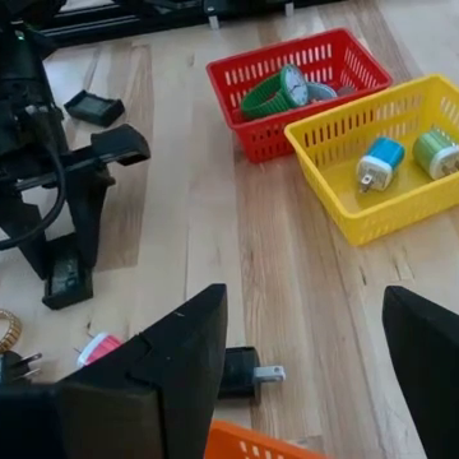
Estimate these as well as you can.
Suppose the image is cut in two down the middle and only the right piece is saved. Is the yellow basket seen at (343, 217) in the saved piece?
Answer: yes
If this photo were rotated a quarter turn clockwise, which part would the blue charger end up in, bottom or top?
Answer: bottom
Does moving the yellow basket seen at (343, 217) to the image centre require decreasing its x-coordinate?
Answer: yes
